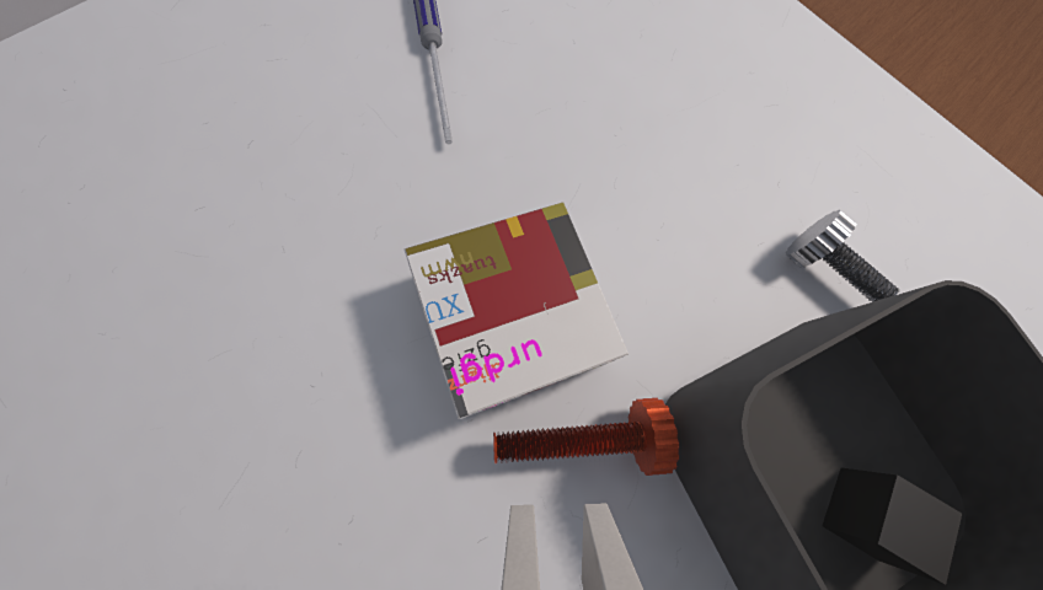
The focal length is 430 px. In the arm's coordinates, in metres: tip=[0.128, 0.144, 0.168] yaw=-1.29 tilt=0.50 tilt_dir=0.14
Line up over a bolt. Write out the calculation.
Bolt: pixel (587, 440)
Spot straight below the gripper: (510, 470)
Gap right in the picture ≈ 0.037 m
Gap up in the picture ≈ 0.015 m
Picture right, in the arm's axes = (cos(yaw), sin(yaw)) = (cos(-1.29), sin(-1.29)) = (0.277, -0.961)
Picture up, in the arm's axes = (-sin(yaw), cos(yaw)) = (0.961, 0.277)
Move = gap right * picture right + gap up * picture up = 0.037 * (0.277, -0.961) + 0.015 * (0.961, 0.277) = (0.025, -0.031) m
Target = tip + move = (0.128, 0.144) + (0.025, -0.031) = (0.153, 0.113) m
Length of the move = sqrt(0.025^2 + (-0.031)^2) = 0.040 m
Lined up before moving (within 0.02 m)? 0.040 >= 0.02, so no
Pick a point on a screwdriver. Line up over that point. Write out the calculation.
Screwdriver: pixel (432, 44)
Spot straight below the gripper: (510, 470)
Gap right in the picture ≈ -0.055 m
Gap up in the picture ≈ 0.272 m
Picture right, in the arm's axes = (cos(yaw), sin(yaw)) = (cos(-1.29), sin(-1.29)) = (0.277, -0.961)
Picture up, in the arm's axes = (-sin(yaw), cos(yaw)) = (0.961, 0.277)
Move = gap right * picture right + gap up * picture up = -0.055 * (0.277, -0.961) + 0.272 * (0.961, 0.277) = (0.246, 0.128) m
Target = tip + move = (0.128, 0.144) + (0.246, 0.128) = (0.374, 0.272) m
Length of the move = sqrt(0.246^2 + 0.128^2) = 0.277 m
Lined up before moving (within 0.02 m)? 0.277 >= 0.02, so no
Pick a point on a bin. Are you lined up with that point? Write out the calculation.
Bin: pixel (872, 411)
Spot straight below the gripper: (510, 470)
Gap right in the picture ≈ 0.218 m
Gap up in the picture ≈ 0.030 m
Picture right, in the arm's axes = (cos(yaw), sin(yaw)) = (cos(-1.29), sin(-1.29)) = (0.277, -0.961)
Picture up, in the arm's axes = (-sin(yaw), cos(yaw)) = (0.961, 0.277)
Move = gap right * picture right + gap up * picture up = 0.218 * (0.277, -0.961) + 0.030 * (0.961, 0.277) = (0.089, -0.201) m
Target = tip + move = (0.128, 0.144) + (0.089, -0.201) = (0.217, -0.057) m
Length of the move = sqrt(0.089^2 + (-0.201)^2) = 0.220 m
Lined up (within 0.02 m)? 0.220 >= 0.02, so no
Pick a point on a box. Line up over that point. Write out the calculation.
Box: pixel (513, 307)
Spot straight below the gripper: (510, 470)
Gap right in the picture ≈ -0.002 m
Gap up in the picture ≈ 0.080 m
Picture right, in the arm's axes = (cos(yaw), sin(yaw)) = (cos(-1.29), sin(-1.29)) = (0.277, -0.961)
Picture up, in the arm's axes = (-sin(yaw), cos(yaw)) = (0.961, 0.277)
Move = gap right * picture right + gap up * picture up = -0.002 * (0.277, -0.961) + 0.080 * (0.961, 0.277) = (0.076, 0.024) m
Target = tip + move = (0.128, 0.144) + (0.076, 0.024) = (0.204, 0.168) m
Length of the move = sqrt(0.076^2 + 0.024^2) = 0.080 m
Lined up before moving (within 0.02 m)? 0.080 >= 0.02, so no
